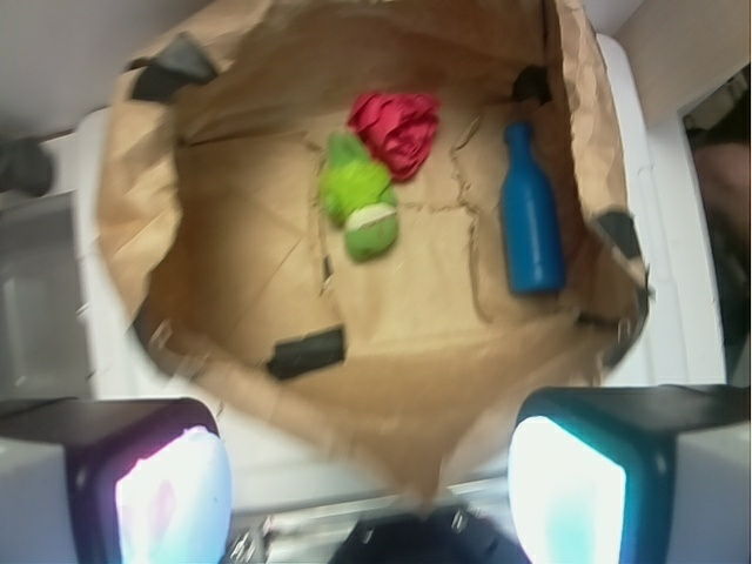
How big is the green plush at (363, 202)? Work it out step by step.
True span ≈ 7.8 cm
Endpoints: (329, 139), (388, 247)
Apparent span = √((388 − 329)² + (247 − 139)²) = 123 px
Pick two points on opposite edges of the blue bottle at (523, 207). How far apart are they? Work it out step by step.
True span ≈ 3.4 cm
Endpoints: (499, 211), (555, 204)
Apparent span = √((555 − 499)² + (211 − 204)²) = 56 px
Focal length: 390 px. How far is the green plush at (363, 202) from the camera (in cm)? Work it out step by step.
Distance from the camera = focal length × true span / apparent span = 390 × 7.8 / 123 = 24.7 cm
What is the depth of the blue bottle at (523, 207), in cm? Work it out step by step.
Distance from the camera = focal length × true span / apparent span = 390 × 3.4 / 56 = 23.7 cm
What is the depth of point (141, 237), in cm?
15.8
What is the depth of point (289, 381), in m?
0.256
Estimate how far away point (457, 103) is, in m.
0.268
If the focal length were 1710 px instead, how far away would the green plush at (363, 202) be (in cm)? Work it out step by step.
Distance from the camera = focal length × true span / apparent span = 1710 × 7.8 / 123 = 108.4 cm
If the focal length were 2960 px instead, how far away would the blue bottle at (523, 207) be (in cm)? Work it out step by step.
Distance from the camera = focal length × true span / apparent span = 2960 × 3.4 / 56 = 179.7 cm
